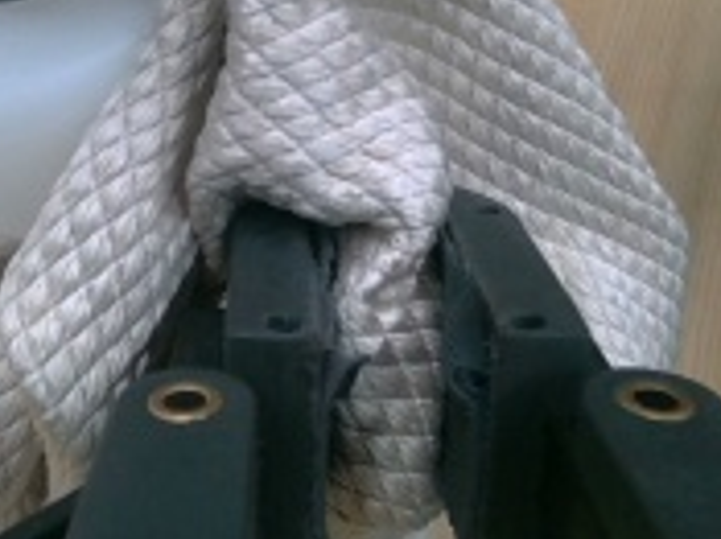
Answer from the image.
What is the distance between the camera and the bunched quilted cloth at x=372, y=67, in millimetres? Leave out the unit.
90
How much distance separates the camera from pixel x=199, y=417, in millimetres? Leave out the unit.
68
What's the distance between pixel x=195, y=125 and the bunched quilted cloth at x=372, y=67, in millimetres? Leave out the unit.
19
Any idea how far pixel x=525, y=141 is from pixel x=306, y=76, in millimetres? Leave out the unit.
25
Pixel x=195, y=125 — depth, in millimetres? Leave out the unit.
88
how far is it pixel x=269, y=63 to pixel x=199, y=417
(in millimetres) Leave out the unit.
36
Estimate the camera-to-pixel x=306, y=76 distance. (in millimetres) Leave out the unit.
86
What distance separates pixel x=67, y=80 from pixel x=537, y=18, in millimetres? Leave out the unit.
48
